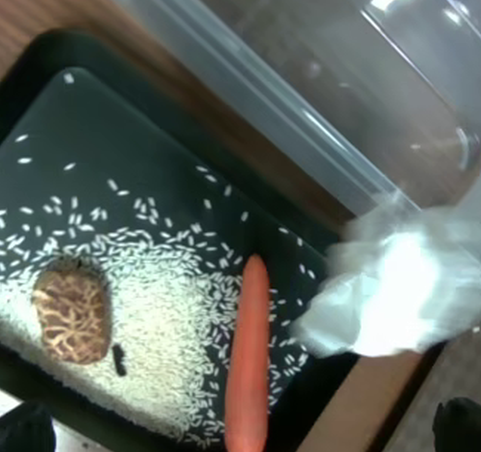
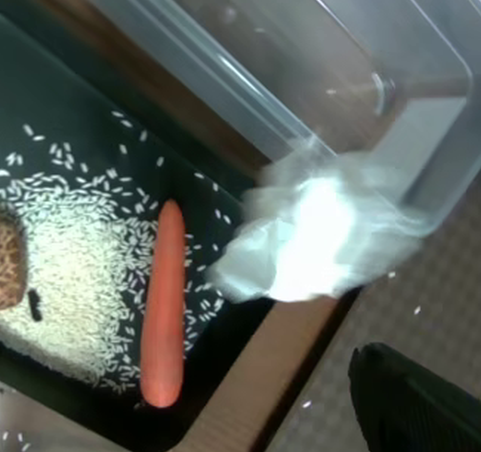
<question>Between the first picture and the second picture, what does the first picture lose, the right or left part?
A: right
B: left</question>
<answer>A</answer>
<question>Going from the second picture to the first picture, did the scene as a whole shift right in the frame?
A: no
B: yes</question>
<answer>B</answer>
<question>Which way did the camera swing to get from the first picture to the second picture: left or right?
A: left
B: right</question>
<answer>B</answer>
